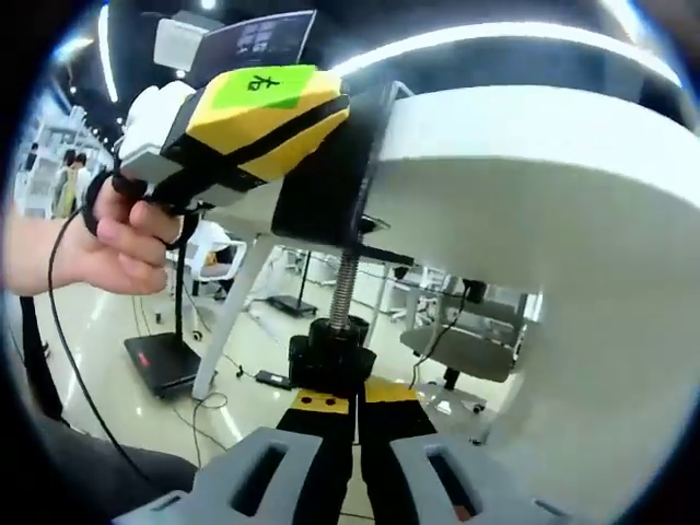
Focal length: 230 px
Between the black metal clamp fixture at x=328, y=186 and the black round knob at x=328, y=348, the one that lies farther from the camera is the black round knob.
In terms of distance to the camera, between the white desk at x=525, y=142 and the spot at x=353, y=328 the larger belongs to the spot at x=353, y=328.
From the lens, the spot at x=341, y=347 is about 8.9 centimeters away.
